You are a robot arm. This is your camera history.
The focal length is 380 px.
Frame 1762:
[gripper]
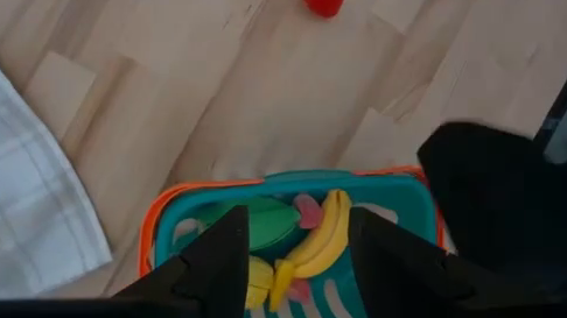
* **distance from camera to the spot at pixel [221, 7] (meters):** 0.335
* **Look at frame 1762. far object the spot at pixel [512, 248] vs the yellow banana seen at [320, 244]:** yellow banana seen at [320, 244]
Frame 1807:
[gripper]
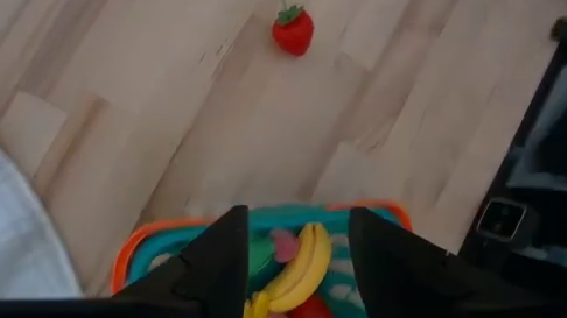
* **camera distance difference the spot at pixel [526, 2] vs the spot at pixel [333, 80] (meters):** 0.078
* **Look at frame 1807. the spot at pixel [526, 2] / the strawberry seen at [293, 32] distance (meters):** 0.319
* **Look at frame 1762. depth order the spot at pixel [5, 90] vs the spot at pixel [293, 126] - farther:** spot at pixel [293, 126]
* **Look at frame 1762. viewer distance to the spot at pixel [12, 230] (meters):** 0.294
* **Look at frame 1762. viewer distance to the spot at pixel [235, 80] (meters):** 0.345
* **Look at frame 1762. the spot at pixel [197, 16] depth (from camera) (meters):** 0.331
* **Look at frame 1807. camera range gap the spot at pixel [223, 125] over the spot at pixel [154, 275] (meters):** 0.290
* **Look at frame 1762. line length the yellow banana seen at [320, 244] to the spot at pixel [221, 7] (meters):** 0.233
